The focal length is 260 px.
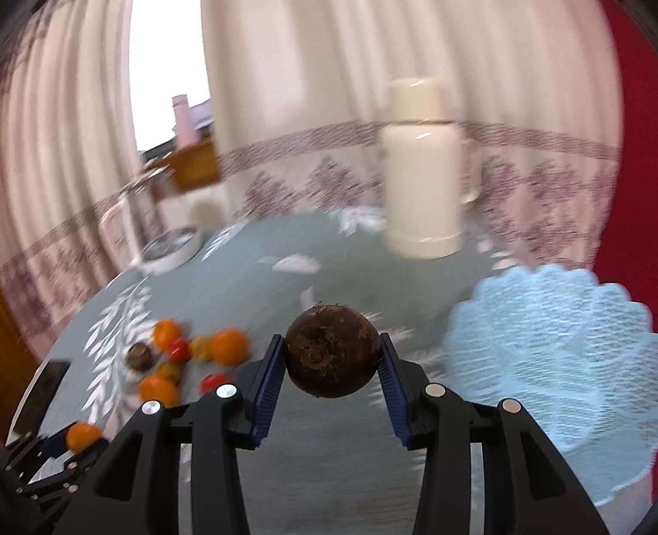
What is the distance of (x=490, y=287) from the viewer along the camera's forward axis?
19.3 centimetres

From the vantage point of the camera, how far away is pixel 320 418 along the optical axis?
0.574 feet

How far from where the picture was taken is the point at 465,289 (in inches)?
10.78

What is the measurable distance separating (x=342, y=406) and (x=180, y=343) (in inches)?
7.05

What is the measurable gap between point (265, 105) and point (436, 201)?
427 millimetres

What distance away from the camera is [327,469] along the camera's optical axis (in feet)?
0.452

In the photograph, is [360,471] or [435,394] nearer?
[435,394]

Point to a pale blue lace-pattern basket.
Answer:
[560,368]

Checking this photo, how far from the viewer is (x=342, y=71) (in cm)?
42.9

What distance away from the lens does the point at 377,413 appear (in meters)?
0.172

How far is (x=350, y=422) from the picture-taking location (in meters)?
0.169

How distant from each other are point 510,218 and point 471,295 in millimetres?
514

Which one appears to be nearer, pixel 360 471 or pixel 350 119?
pixel 360 471

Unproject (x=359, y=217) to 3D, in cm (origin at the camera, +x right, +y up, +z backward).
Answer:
(5.7, 9.5, -48.9)

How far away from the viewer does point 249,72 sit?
1.461ft

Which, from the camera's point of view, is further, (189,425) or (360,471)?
(360,471)

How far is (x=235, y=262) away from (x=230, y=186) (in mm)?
231

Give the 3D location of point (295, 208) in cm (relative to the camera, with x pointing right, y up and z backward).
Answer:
(-7.9, 14.0, -61.3)
